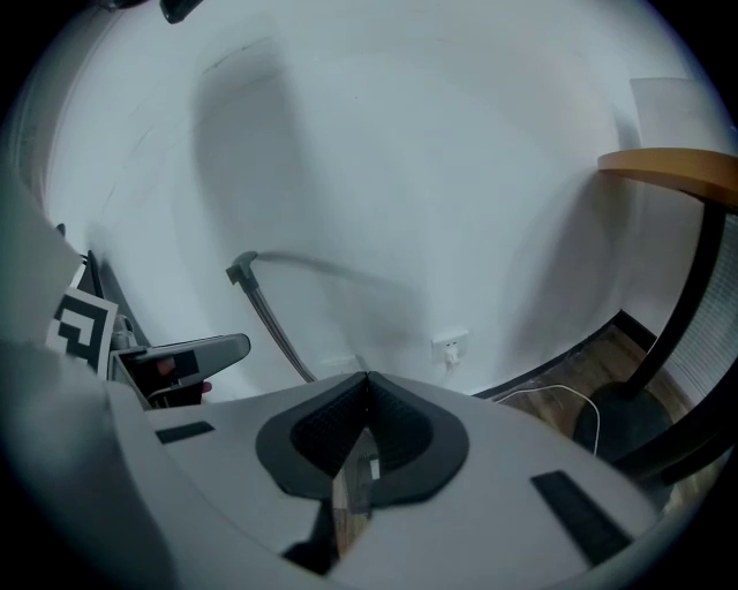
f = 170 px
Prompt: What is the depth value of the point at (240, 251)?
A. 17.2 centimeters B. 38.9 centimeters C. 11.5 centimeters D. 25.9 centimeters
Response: D

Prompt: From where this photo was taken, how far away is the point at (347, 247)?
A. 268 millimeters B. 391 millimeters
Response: A

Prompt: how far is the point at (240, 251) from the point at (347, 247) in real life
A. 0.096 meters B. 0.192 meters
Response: B

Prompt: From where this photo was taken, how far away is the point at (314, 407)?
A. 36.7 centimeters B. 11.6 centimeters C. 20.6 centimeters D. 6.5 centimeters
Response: D

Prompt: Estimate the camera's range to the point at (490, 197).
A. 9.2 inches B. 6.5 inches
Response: A

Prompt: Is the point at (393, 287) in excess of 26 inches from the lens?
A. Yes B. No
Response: B

